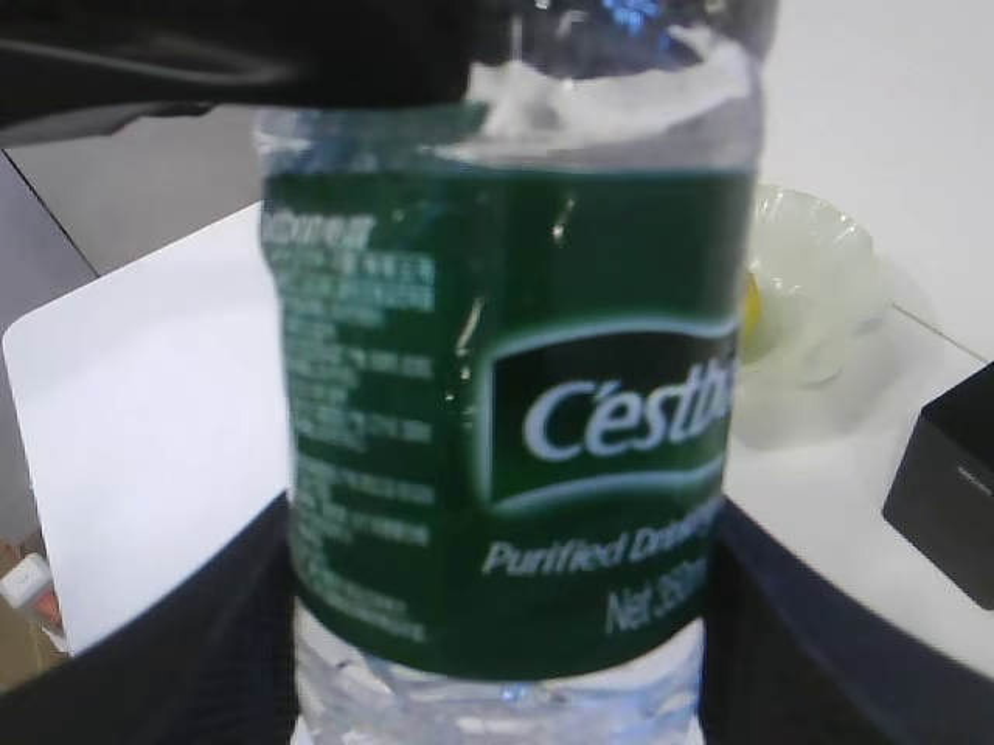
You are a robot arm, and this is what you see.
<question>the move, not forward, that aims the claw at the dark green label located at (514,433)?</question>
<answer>0.2cm right, 3.5cm up</answer>
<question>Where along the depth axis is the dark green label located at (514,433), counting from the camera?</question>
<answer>7.3cm</answer>
